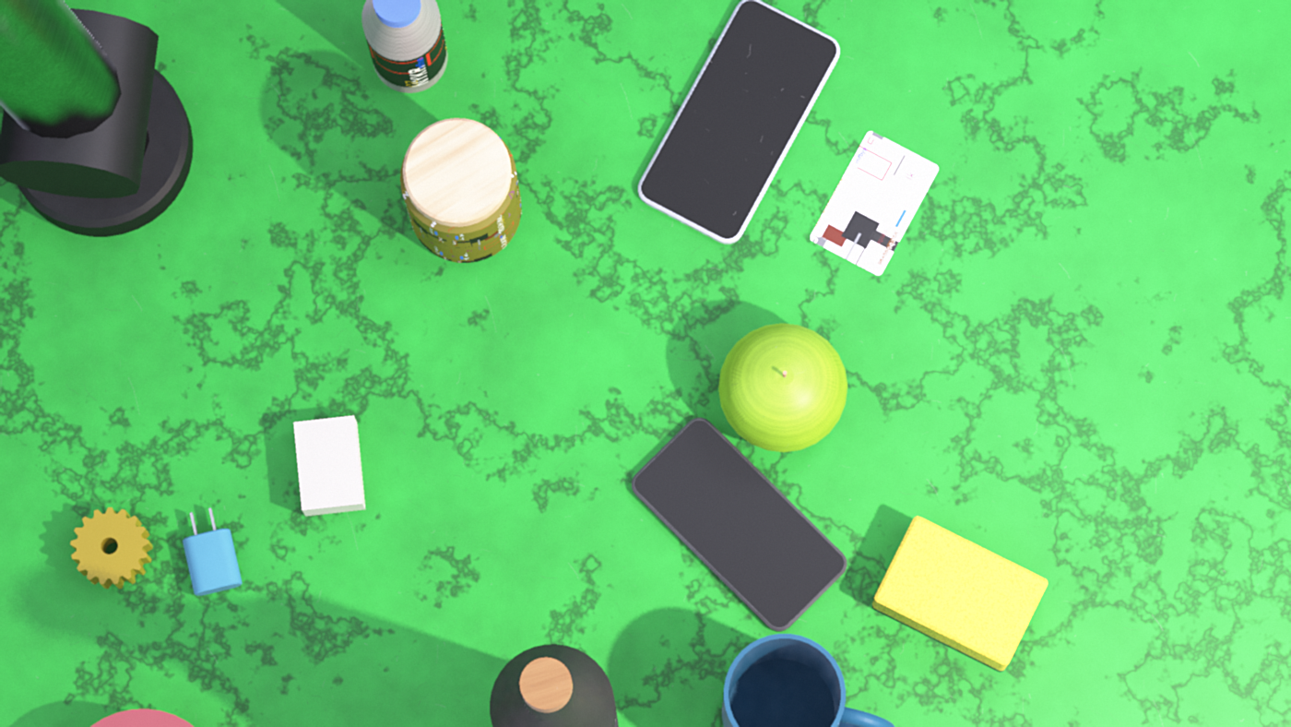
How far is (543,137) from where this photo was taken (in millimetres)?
2630

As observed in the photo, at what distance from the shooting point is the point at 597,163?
2.626m

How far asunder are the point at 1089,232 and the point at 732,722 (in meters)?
0.429

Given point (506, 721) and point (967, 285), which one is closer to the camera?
point (506, 721)

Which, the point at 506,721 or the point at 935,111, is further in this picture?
the point at 935,111

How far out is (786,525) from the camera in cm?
256.7

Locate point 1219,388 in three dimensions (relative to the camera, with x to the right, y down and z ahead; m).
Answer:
(0.380, 0.017, 2.591)

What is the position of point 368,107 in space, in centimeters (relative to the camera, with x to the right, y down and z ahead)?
(-18.7, -17.2, 263.5)

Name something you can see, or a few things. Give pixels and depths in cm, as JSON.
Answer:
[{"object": "phone", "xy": [739, 524], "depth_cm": 256.7}, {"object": "charger", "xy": [211, 560], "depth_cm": 255.7}]

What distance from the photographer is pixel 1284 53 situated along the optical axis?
2.637m

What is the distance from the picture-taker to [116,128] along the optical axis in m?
2.481

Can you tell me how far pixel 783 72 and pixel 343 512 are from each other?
417 millimetres

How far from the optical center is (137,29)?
250.0 centimetres

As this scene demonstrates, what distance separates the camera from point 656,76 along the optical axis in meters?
2.638

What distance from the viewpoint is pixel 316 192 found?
2624mm

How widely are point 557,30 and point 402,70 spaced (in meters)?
0.123

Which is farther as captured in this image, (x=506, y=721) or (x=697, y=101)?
(x=697, y=101)

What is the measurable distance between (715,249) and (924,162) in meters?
0.153
